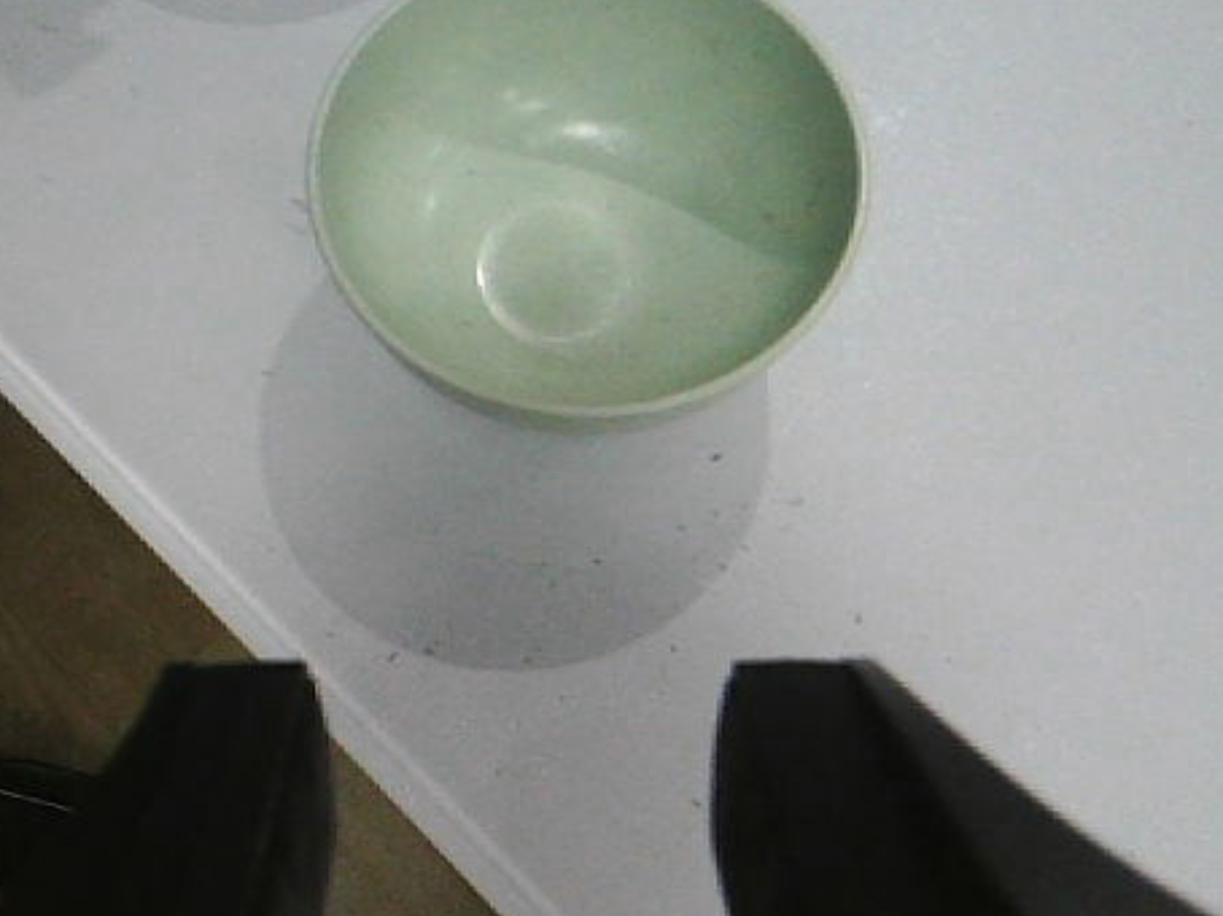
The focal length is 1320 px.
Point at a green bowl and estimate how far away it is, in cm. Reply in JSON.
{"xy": [585, 187], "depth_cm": 36.5}
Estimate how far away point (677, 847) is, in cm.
31.5
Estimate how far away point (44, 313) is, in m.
0.372
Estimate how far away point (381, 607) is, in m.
0.338
